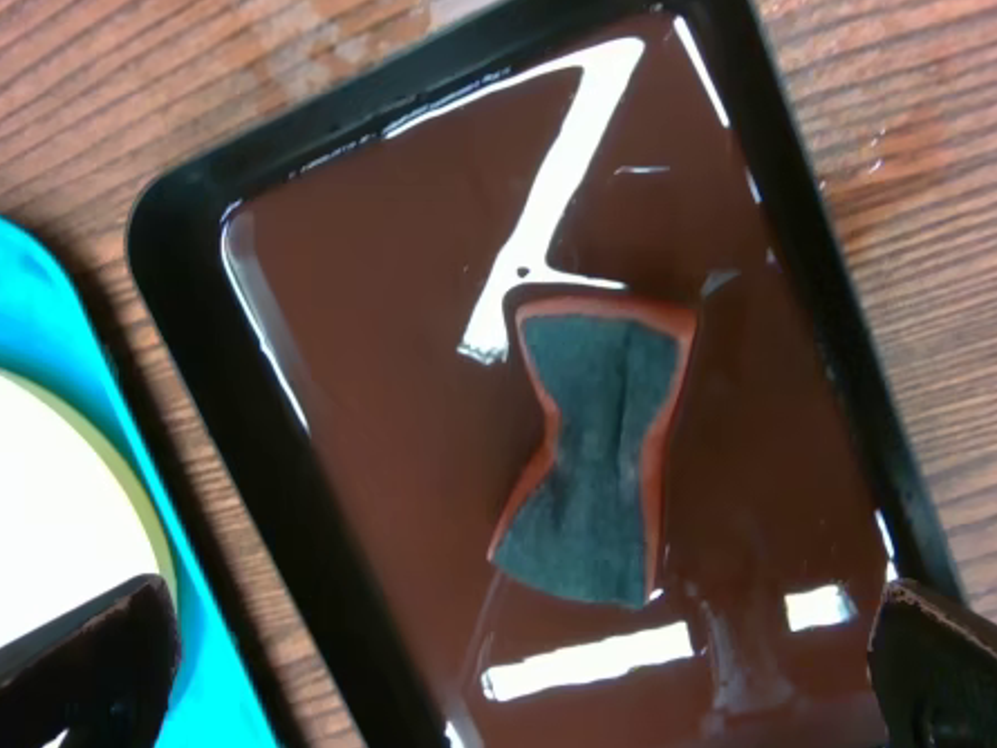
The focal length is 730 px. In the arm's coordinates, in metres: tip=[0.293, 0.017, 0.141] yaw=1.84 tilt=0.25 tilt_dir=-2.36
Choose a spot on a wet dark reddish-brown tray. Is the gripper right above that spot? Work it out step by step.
Wet dark reddish-brown tray: at (370, 245)
Where the gripper would land: (574, 384)
Gap right in the image ≈ -0.069 m
Gap up in the image ≈ 0.038 m
Image right, in the arm's axes = (cos(yaw), sin(yaw)) = (cos(1.84), sin(1.84)) = (-0.266, 0.964)
Image up, in the arm's axes = (-sin(yaw), cos(yaw)) = (-0.964, -0.266)
Move = gap right × image right + gap up × image up = -0.069 × (-0.266, 0.964) + 0.038 × (-0.964, -0.266) = (-0.018, -0.077) m
Target = tip + move = (0.293, 0.017) + (-0.018, -0.077) = (0.275, -0.060) m
Distance to move = √((-0.018)² + (-0.077)²) = 0.079 m
Lined up (within 0.02 m)? 0.079 ≥ 0.02, so no
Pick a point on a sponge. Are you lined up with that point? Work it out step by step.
Sponge: at (594, 455)
Where the gripper would land: (574, 384)
Gap right in the image ≈ 0.007 m
Gap up in the image ≈ -0.022 m
Image right, in the arm's axes = (cos(yaw), sin(yaw)) = (cos(1.84), sin(1.84)) = (-0.266, 0.964)
Image up, in the arm's axes = (-sin(yaw), cos(yaw)) = (-0.964, -0.266)
Move = gap right × image right + gap up × image up = 0.007 × (-0.266, 0.964) + (-0.022) × (-0.964, -0.266) = (0.019, 0.013) m
Target = tip + move = (0.293, 0.017) + (0.019, 0.013) = (0.312, 0.030) m
Distance to move = √(0.019² + 0.013²) = 0.023 m
Lined up (within 0.02 m)? 0.023 ≥ 0.02, so no
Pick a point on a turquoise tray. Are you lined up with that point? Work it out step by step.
Turquoise tray: at (57, 332)
Where the gripper would land: (574, 384)
Gap right in the image ≈ -0.193 m
Gap up in the image ≈ 0.004 m
Image right, in the arm's axes = (cos(yaw), sin(yaw)) = (cos(1.84), sin(1.84)) = (-0.266, 0.964)
Image up, in the arm's axes = (-sin(yaw), cos(yaw)) = (-0.964, -0.266)
Move = gap right × image right + gap up × image up = -0.193 × (-0.266, 0.964) + 0.004 × (-0.964, -0.266) = (0.047, -0.187) m
Target = tip + move = (0.293, 0.017) + (0.047, -0.187) = (0.340, -0.170) m
Distance to move = √(0.047² + (-0.187)²) = 0.193 m
Lined up (within 0.02 m)? 0.193 ≥ 0.02, so no
